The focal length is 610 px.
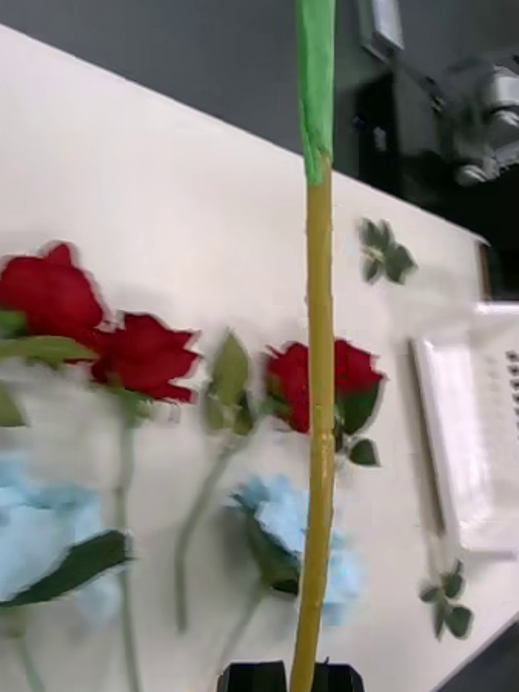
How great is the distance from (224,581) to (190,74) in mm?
1602

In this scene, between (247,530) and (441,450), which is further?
(441,450)

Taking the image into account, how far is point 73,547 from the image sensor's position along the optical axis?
36.3cm

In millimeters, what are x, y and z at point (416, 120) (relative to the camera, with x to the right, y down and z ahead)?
(634, -905, 2444)

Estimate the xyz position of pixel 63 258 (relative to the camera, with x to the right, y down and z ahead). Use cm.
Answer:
(-14.0, -6.3, 44.5)

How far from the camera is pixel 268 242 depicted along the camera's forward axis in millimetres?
705

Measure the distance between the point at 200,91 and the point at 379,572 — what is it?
152.2 centimetres

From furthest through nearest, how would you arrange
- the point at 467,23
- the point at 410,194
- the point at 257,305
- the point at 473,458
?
the point at 467,23 > the point at 410,194 > the point at 473,458 > the point at 257,305

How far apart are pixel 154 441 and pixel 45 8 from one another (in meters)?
1.350

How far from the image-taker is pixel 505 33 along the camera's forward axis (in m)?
4.132

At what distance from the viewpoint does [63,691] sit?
1.432 feet

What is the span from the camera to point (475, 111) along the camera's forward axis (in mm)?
2189

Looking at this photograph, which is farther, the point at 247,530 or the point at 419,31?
the point at 419,31

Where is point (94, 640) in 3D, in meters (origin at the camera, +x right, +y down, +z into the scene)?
(-0.128, 0.229, 0.462)

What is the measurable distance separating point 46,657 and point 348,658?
38.4 cm

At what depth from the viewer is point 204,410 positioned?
58.7 centimetres

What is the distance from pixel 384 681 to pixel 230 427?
0.411 metres

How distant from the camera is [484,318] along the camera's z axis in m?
0.903

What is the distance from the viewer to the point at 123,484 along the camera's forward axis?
50.7cm

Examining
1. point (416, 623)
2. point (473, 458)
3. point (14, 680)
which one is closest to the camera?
point (14, 680)

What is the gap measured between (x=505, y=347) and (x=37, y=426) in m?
0.835

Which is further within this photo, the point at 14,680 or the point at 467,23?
the point at 467,23

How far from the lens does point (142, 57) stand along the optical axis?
1.678 m
